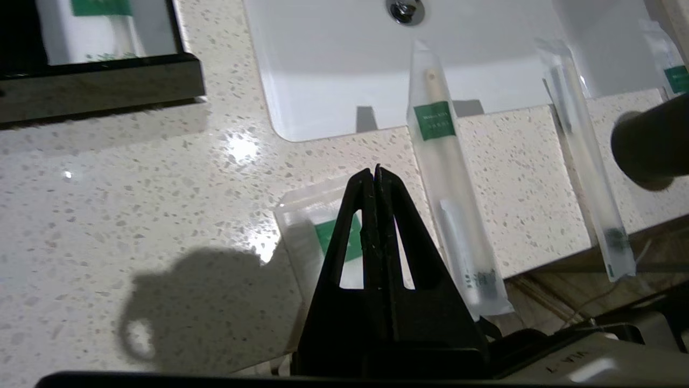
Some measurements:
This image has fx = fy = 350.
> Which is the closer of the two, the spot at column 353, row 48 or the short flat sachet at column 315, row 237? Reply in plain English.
Looks like the short flat sachet at column 315, row 237.
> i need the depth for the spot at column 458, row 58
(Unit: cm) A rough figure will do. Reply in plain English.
It's roughly 48 cm from the lens.
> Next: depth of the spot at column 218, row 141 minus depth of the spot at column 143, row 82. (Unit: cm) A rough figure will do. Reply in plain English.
Just about 4 cm.
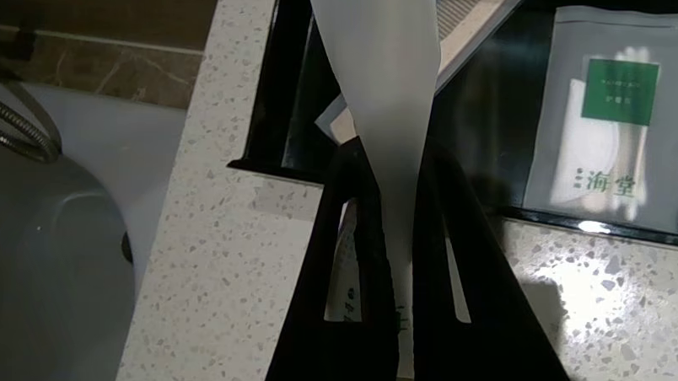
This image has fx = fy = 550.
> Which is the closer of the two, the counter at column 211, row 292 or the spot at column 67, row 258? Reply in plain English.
Looks like the counter at column 211, row 292.
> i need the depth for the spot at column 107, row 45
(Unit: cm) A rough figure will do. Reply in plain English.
It's roughly 69 cm from the lens.
